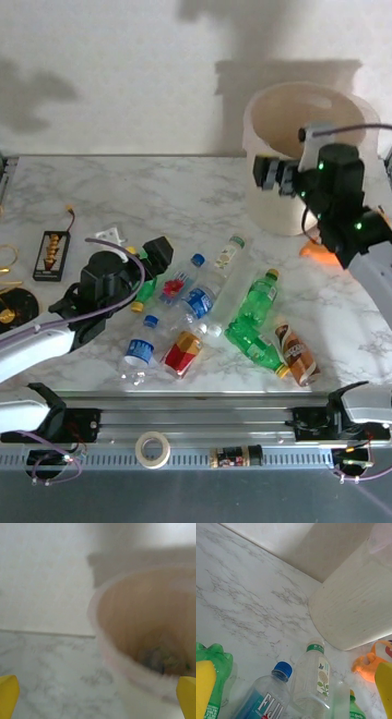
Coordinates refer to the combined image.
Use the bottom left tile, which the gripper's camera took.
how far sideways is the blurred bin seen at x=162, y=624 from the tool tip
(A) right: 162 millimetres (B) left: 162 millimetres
(A)
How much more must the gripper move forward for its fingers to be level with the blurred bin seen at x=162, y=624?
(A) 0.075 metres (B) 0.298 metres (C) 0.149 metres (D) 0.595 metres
(B)
